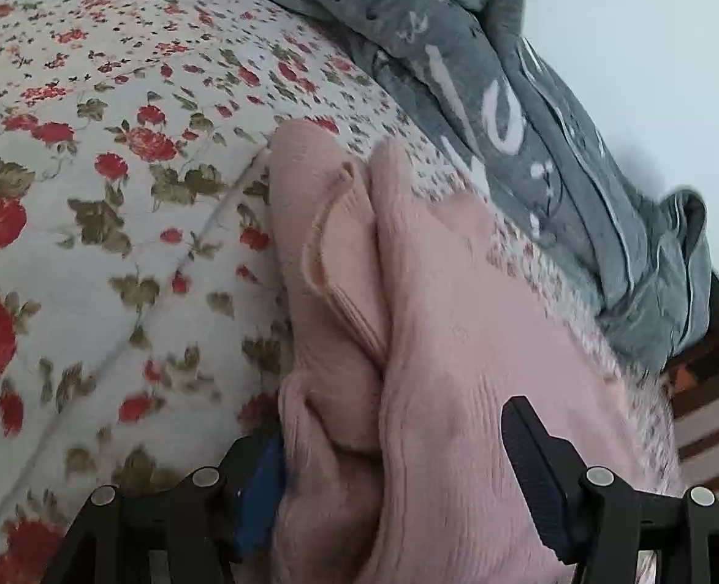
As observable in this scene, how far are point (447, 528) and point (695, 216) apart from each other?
0.853m

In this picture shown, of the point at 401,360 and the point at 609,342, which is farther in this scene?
the point at 609,342

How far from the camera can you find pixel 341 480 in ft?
0.313

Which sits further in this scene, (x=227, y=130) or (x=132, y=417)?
(x=227, y=130)

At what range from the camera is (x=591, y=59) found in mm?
575

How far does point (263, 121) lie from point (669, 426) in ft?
3.390

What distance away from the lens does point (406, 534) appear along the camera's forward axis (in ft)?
0.280

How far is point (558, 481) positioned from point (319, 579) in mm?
68

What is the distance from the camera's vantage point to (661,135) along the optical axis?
65.7 centimetres

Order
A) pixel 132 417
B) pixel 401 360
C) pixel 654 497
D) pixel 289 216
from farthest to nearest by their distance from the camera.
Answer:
pixel 289 216, pixel 401 360, pixel 132 417, pixel 654 497

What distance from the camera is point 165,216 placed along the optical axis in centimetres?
12.0

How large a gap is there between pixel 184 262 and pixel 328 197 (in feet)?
0.185

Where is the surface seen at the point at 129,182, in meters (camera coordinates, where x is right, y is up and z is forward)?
(-0.084, 0.039, 0.113)

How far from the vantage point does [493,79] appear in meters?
0.362

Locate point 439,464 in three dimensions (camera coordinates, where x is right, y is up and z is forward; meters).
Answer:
(0.022, -0.050, 0.100)

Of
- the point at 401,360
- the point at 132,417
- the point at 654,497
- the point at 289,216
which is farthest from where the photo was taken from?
the point at 289,216

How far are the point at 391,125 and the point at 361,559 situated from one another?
360 millimetres

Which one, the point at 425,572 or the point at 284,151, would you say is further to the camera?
the point at 284,151

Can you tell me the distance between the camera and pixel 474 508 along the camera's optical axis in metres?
0.100

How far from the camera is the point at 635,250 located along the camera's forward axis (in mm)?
541

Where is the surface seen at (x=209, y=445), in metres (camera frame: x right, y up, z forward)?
(-0.043, -0.042, 0.093)

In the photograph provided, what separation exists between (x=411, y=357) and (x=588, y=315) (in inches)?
24.08

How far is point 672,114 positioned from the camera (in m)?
0.608
